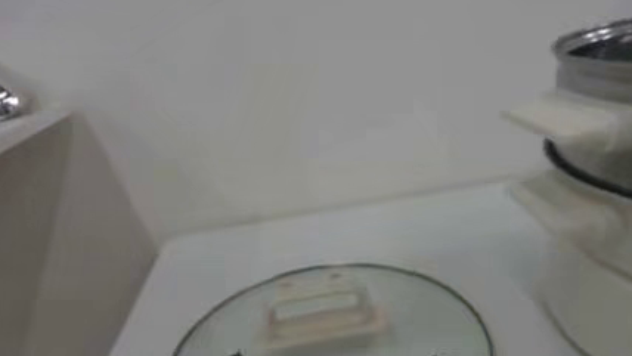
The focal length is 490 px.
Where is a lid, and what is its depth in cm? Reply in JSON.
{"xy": [337, 330], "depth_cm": 40.0}
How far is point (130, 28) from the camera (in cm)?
57.0
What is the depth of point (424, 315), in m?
0.448
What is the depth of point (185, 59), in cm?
59.1
